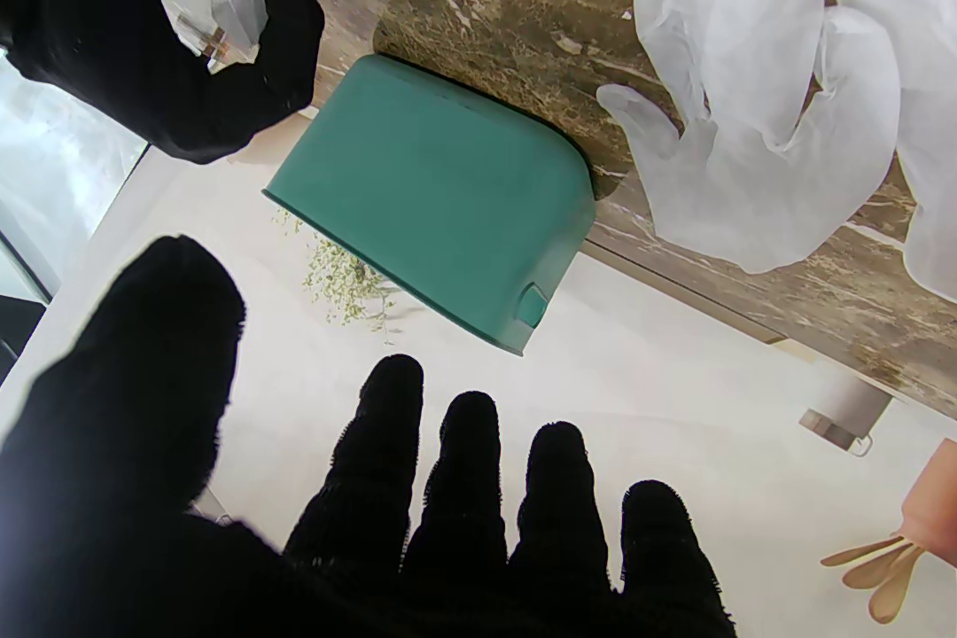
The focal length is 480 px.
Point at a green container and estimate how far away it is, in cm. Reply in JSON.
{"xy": [428, 178], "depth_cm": 34.6}
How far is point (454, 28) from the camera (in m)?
0.288
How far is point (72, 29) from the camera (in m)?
0.185
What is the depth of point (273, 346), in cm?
81.8
